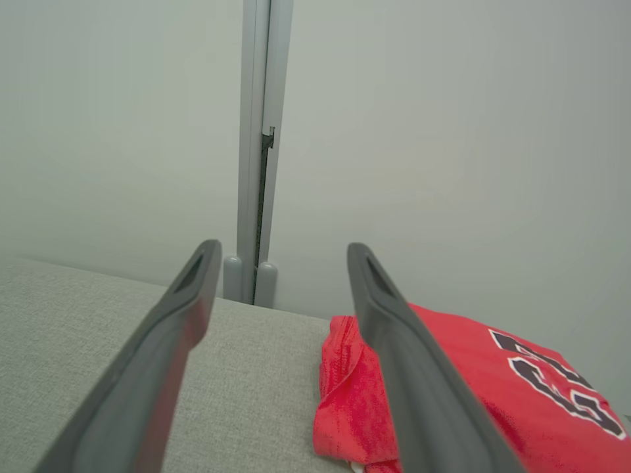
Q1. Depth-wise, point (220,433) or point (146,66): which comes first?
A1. point (220,433)

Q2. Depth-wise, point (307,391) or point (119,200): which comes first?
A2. point (307,391)

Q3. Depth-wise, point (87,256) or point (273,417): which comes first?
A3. point (273,417)

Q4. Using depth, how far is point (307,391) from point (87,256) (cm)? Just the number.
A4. 66.5

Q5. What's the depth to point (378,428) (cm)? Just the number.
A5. 21.1

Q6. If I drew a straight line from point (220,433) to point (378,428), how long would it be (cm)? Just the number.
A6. 11.0

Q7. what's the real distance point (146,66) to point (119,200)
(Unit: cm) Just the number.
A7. 26.5

